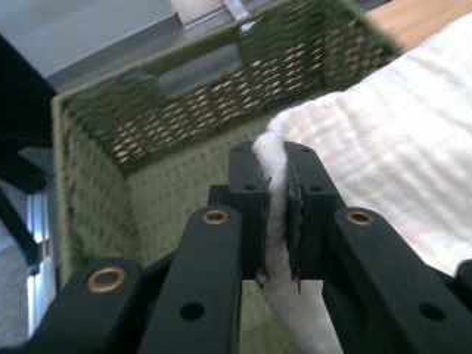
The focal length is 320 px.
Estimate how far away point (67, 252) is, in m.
0.196
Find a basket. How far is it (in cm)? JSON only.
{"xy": [177, 103], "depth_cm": 32.6}
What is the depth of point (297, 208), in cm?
8.8
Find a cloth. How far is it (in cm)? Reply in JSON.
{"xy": [407, 140], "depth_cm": 13.3}
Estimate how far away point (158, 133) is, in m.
0.347
